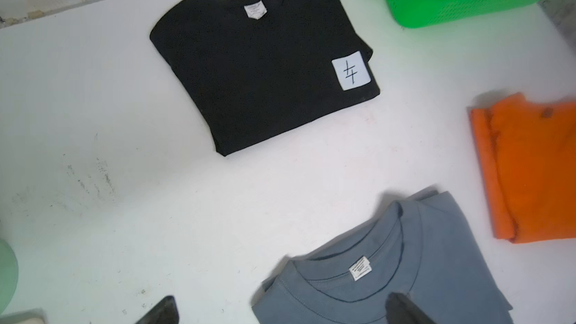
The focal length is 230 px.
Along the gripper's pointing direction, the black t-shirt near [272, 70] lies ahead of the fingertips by twelve inches.
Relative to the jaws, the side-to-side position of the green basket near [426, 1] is eight inches to the right.
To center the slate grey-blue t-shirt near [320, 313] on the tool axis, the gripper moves two inches to the right and seven inches down.
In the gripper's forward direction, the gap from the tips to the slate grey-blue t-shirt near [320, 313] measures five inches.
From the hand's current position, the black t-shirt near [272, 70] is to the left.
